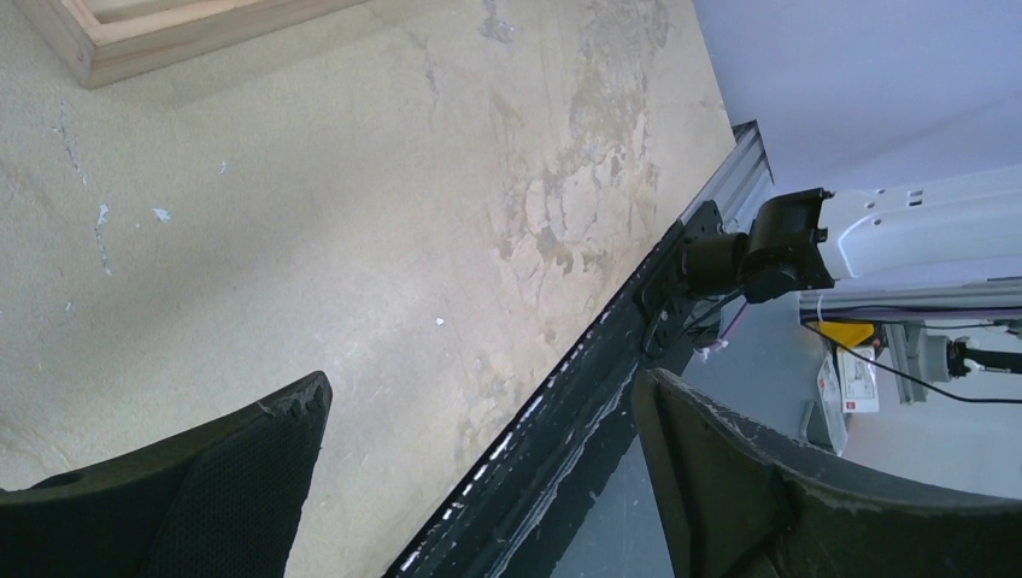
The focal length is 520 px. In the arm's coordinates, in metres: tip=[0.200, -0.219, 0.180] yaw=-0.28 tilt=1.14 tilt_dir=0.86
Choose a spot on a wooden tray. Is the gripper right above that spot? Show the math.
Wooden tray: pixel (115, 39)
Spot straight below the gripper: (285, 372)
Offset right in the picture ≈ -0.088 m
Offset up in the picture ≈ 0.121 m
Picture right, in the arm's axes = (cos(yaw), sin(yaw)) = (cos(-0.28), sin(-0.28)) = (0.961, -0.276)
Picture up, in the arm's axes = (-sin(yaw), cos(yaw)) = (0.276, 0.961)
Move = offset right · picture right + offset up · picture up = -0.088 · (0.961, -0.276) + 0.121 · (0.276, 0.961) = (-0.051, 0.141) m
Goal = tip + move = (0.200, -0.219) + (-0.051, 0.141) = (0.149, -0.078) m
Length of the move = √((-0.051)² + 0.141²) = 0.150 m
Lined up (within 0.02 m)? 0.150 ≥ 0.02, so no
